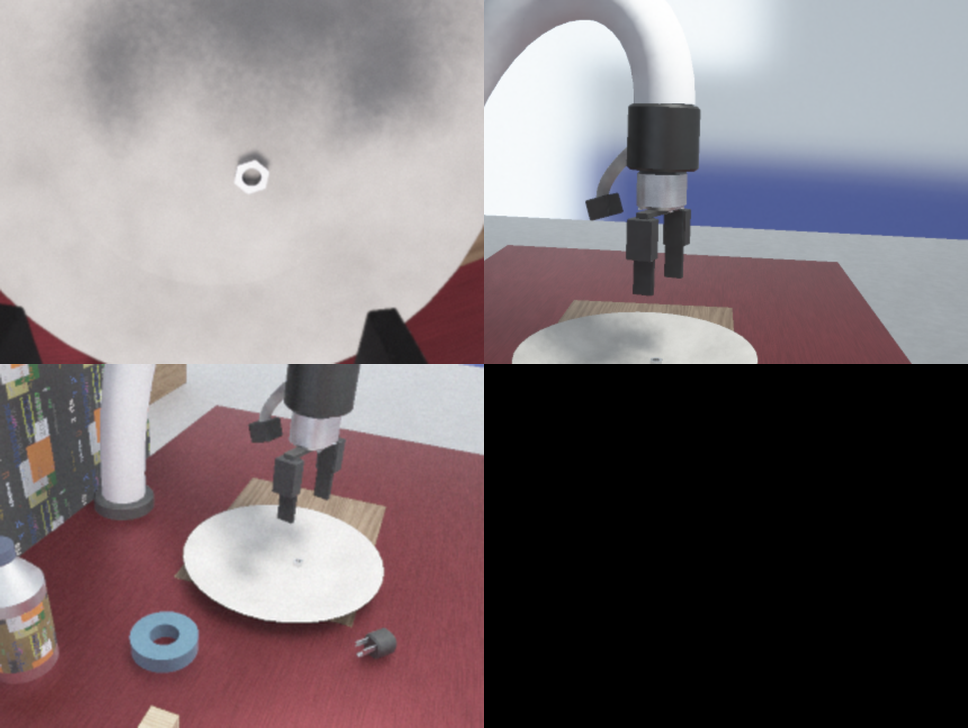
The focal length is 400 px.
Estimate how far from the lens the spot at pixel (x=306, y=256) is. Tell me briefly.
I'd estimate 18.6 cm.
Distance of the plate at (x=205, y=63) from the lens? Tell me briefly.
15.2 cm from the camera.
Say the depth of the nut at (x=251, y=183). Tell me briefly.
16.8 cm, roughly.
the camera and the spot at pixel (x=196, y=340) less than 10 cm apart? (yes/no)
no
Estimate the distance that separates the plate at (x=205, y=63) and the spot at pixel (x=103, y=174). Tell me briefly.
6.7 cm
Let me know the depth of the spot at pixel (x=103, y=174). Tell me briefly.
Roughly 17.0 cm from the viewpoint.
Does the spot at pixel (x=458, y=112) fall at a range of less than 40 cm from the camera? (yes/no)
yes
